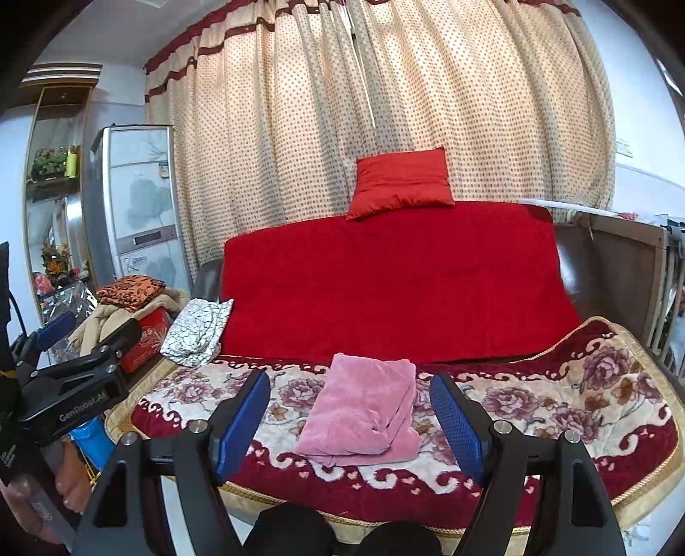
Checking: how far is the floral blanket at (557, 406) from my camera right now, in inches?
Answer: Its depth is about 16.6 inches.
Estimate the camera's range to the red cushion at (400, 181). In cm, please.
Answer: The red cushion at (400, 181) sits about 93.4 centimetres away.
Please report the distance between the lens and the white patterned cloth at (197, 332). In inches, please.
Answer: Roughly 36.5 inches.
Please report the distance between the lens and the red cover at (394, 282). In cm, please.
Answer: It's about 85.2 centimetres away.
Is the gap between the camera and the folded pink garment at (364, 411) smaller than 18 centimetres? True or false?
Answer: false
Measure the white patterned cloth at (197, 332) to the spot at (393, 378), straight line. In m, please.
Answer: Straight line: 0.806 metres.
